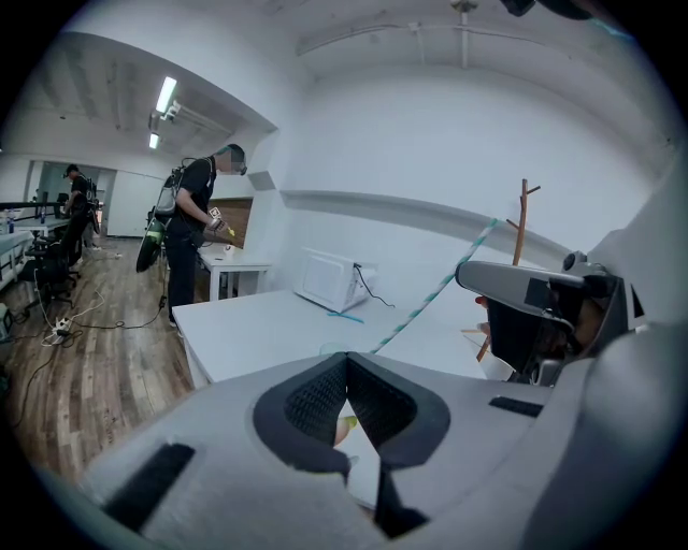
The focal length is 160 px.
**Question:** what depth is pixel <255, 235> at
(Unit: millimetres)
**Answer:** 1615 mm

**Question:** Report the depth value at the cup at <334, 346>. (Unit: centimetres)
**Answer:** 33.2 cm

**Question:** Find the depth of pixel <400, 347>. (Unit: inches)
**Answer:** 22.1 in

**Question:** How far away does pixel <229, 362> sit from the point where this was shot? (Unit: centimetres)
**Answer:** 29.5 cm

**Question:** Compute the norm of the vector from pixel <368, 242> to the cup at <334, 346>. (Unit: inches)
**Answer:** 40.3 in

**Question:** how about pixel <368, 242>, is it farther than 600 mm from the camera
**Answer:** yep

